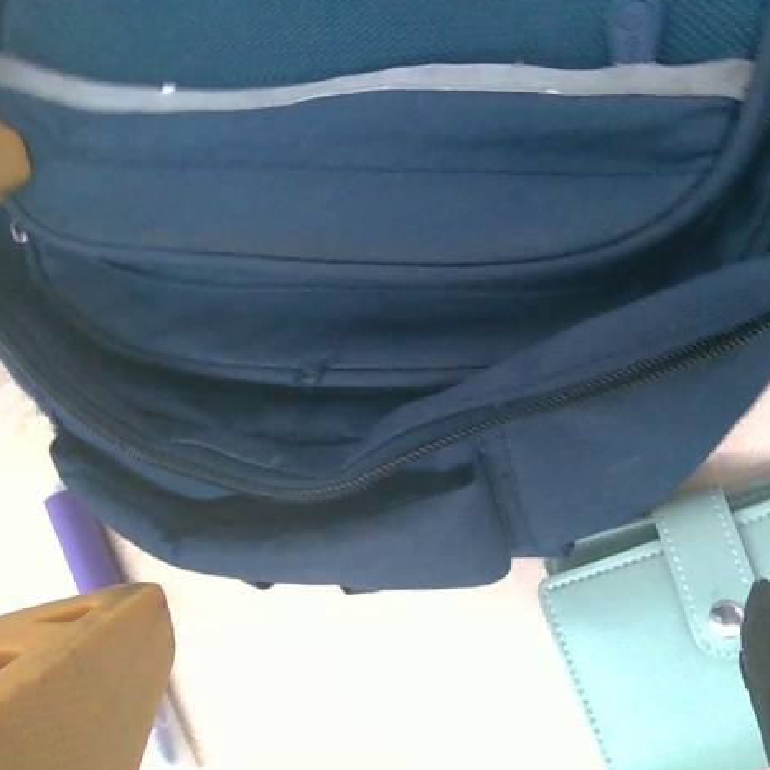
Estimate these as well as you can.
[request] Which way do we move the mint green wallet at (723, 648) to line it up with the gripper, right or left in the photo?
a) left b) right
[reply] a
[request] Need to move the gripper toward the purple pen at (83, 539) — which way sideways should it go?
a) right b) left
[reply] b
